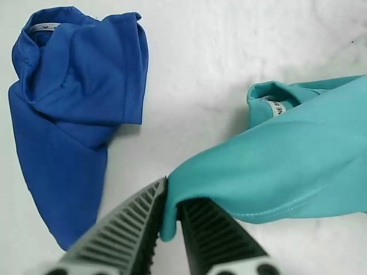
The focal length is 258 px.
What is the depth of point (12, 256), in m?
0.329
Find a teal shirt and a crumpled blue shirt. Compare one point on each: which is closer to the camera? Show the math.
Teal shirt: at (286, 166), depth ≈ 11.8 cm
Crumpled blue shirt: at (74, 114), depth ≈ 23.7 cm
Depths: 11.8 < 23.7
Answer: teal shirt
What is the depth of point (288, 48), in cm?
21.4
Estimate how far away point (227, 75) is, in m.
0.232
